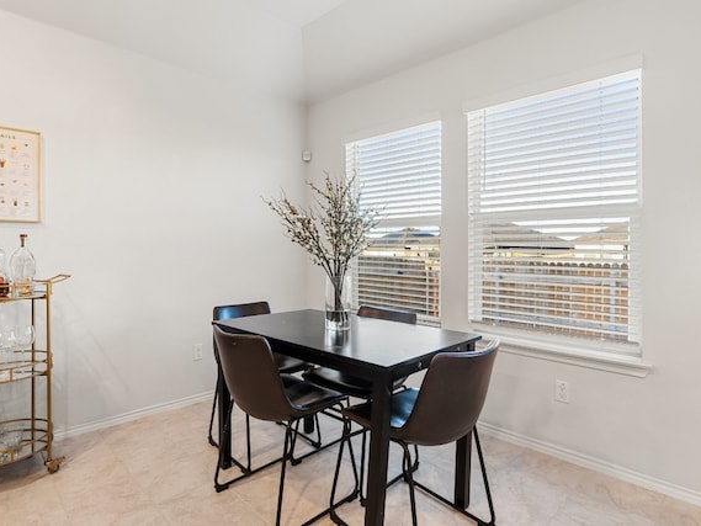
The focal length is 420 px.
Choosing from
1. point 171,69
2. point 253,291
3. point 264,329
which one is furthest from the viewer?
point 253,291

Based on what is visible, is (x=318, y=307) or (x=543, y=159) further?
(x=318, y=307)

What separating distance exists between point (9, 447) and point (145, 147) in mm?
2003

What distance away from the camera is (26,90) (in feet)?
8.27

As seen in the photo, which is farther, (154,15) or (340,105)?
(340,105)

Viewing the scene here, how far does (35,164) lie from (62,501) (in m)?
1.90

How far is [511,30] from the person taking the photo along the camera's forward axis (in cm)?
259

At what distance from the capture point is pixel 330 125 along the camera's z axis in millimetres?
3865

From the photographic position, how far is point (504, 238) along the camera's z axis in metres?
2.71

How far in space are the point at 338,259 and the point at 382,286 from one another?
1.49 meters

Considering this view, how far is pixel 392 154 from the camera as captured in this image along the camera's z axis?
11.2 feet

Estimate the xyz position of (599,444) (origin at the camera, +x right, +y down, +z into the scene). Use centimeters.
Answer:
(136, 99, 230)

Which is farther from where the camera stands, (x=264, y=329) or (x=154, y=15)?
(x=154, y=15)

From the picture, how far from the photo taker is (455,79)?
2900 mm

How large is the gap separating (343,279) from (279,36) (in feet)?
7.22

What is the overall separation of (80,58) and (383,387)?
9.30ft

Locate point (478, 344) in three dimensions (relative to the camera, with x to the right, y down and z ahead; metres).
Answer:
(0.84, 0.53, 2.74)

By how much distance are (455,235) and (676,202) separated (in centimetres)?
124

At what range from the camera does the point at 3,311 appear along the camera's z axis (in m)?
2.48

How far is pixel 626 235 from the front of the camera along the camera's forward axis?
7.34 ft

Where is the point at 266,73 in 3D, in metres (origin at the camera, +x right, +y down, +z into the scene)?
(-0.70, -1.58, 3.50)

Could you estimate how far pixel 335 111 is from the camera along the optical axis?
12.5 feet

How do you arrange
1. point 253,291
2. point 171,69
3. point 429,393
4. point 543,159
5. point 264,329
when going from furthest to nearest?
point 253,291 → point 171,69 → point 543,159 → point 264,329 → point 429,393
